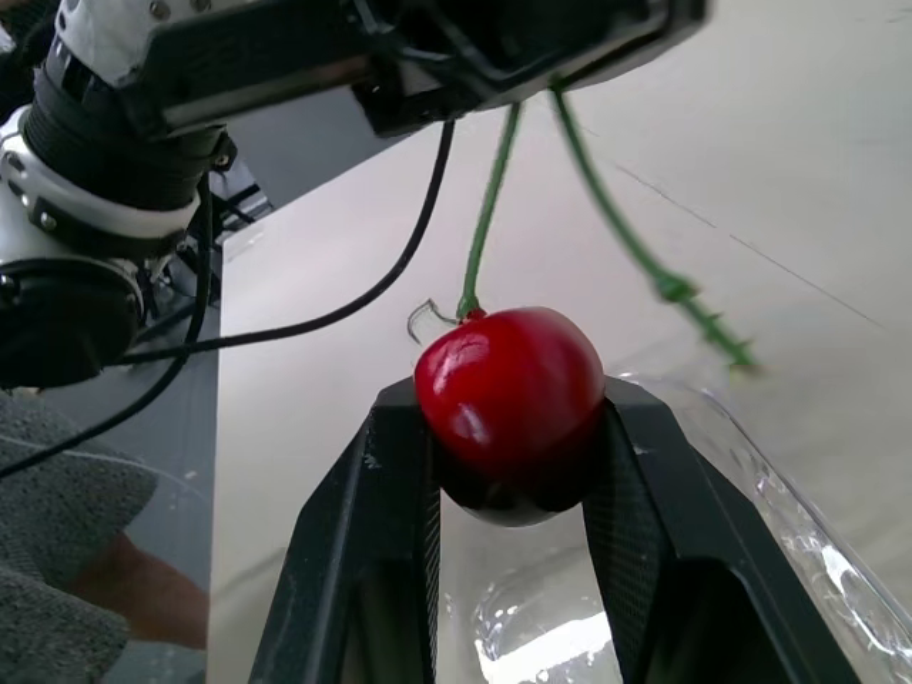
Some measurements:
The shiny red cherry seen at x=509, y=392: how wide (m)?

approximately 0.024 metres

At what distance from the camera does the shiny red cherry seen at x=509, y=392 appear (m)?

approximately 0.072 metres

